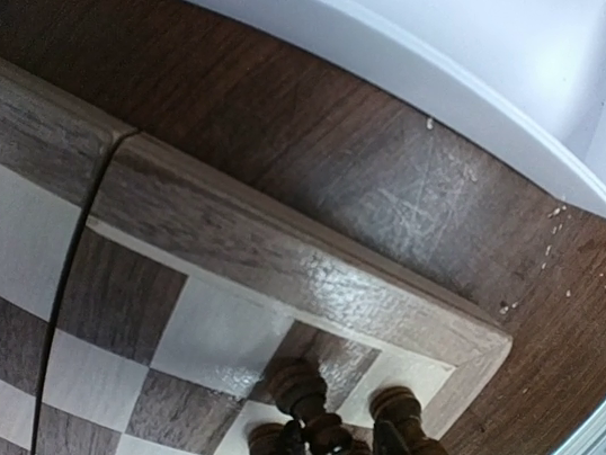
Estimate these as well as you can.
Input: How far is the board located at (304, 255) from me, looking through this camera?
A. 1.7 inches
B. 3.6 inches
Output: B. 3.6 inches
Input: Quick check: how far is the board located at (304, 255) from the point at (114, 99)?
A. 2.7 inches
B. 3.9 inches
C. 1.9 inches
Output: A. 2.7 inches
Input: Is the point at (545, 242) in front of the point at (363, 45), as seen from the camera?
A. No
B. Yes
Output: A. No
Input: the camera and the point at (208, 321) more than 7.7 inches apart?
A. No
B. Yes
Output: A. No
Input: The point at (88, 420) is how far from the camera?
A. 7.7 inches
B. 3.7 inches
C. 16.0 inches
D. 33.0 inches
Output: B. 3.7 inches
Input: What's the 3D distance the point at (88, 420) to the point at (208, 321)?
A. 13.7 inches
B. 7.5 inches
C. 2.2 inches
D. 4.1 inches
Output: C. 2.2 inches
